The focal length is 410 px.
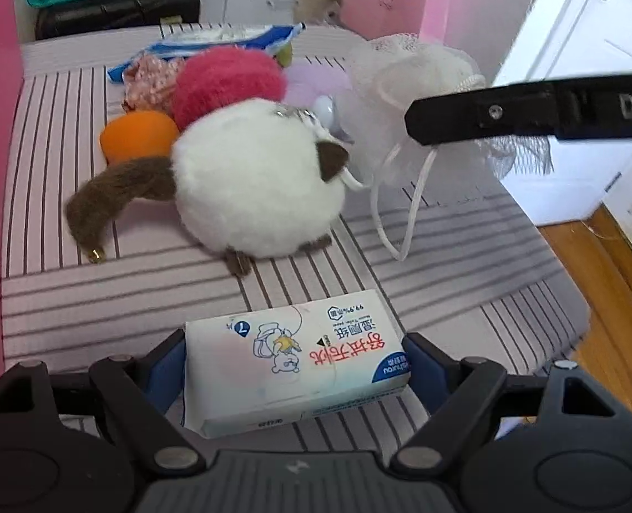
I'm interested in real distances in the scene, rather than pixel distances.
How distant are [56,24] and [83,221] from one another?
0.715m

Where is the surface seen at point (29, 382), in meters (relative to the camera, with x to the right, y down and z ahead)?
(-0.067, 0.031, 0.077)

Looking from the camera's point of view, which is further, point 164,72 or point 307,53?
point 307,53

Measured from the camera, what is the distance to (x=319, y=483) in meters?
0.055

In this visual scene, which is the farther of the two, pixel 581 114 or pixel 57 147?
pixel 57 147

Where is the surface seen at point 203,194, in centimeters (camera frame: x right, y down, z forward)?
(-4.6, -2.5, 16.4)

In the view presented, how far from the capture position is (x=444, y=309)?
0.220 metres

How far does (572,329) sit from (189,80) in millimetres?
279

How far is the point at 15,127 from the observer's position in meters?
0.219

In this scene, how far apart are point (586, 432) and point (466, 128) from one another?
0.366 ft

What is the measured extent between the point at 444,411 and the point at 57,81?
13.14 inches

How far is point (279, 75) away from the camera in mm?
206

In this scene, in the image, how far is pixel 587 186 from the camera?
1231mm

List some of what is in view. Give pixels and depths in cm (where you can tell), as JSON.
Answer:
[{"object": "wooden floor", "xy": [626, 299], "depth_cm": 126.5}, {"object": "pouf", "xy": [409, 83], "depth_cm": 15.3}, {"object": "orange ball", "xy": [137, 136], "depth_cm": 19.6}, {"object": "white door", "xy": [626, 11]}, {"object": "red fuzzy ball", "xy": [226, 83], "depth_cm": 18.4}]

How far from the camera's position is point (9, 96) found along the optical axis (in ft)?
0.684

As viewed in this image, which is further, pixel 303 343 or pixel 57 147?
pixel 57 147

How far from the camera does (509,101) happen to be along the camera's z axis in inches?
4.69

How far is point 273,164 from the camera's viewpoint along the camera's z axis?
168 millimetres
